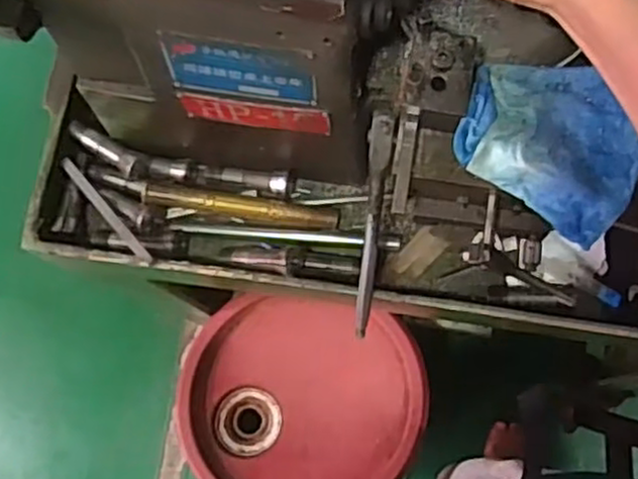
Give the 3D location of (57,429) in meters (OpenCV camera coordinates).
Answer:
(-0.421, 0.312, 1.306)

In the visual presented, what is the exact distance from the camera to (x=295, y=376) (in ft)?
3.141

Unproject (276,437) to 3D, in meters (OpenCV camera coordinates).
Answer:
(-0.049, 0.245, 0.950)

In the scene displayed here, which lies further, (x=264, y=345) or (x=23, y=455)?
(x=23, y=455)

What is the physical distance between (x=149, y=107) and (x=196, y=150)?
0.052 m

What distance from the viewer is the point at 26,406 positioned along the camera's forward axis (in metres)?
1.335

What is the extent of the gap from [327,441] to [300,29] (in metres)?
0.607

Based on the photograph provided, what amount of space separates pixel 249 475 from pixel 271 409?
81mm

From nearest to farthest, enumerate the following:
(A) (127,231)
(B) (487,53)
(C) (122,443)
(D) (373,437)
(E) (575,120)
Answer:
1. (E) (575,120)
2. (B) (487,53)
3. (A) (127,231)
4. (D) (373,437)
5. (C) (122,443)

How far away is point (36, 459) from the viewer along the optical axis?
1296 mm

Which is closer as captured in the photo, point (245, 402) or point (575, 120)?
point (575, 120)

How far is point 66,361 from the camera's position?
4.342ft

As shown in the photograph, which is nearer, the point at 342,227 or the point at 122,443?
the point at 342,227

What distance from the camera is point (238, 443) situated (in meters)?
0.947

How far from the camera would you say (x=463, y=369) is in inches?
50.32

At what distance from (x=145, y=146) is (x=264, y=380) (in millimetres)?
400

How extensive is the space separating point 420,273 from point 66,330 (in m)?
0.858

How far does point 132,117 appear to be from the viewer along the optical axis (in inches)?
25.75

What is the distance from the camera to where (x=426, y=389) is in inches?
36.05

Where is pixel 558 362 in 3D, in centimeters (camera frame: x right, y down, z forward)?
(41.2, 21.0, 124.0)

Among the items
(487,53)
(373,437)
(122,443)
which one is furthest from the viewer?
(122,443)

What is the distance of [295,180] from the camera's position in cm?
67.5

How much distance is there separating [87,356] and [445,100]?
1.033 m
